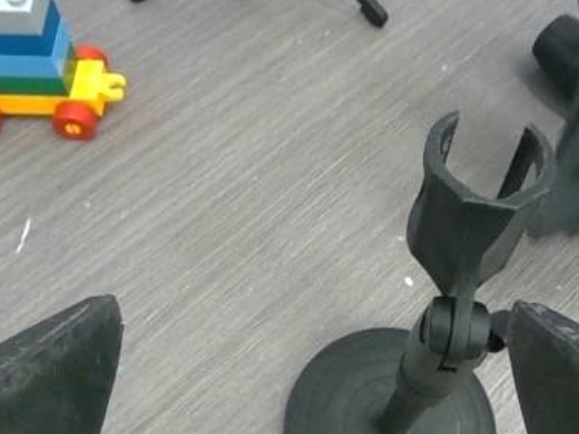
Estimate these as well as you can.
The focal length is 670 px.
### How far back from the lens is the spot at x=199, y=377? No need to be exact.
38 centimetres.

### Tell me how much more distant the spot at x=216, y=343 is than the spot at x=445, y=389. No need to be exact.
16 centimetres.

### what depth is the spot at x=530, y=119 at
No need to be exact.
46 centimetres.

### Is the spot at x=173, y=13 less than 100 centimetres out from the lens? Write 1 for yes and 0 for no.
1

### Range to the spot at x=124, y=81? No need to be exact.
45 centimetres.

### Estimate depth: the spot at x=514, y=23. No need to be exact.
50 centimetres.

